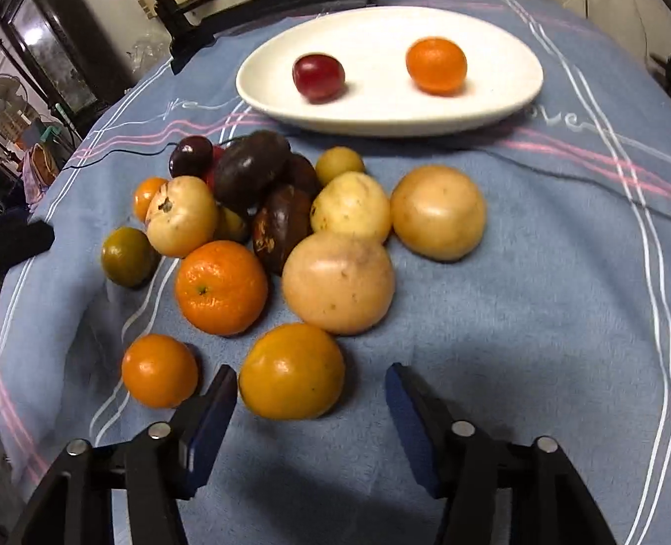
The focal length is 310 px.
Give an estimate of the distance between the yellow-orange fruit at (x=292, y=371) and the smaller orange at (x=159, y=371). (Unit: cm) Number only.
6.6
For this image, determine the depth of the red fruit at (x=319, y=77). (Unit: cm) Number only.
18.5
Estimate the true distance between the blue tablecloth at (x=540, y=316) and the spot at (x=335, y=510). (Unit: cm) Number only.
11.9
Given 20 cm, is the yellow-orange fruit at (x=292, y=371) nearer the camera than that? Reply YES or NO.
YES.
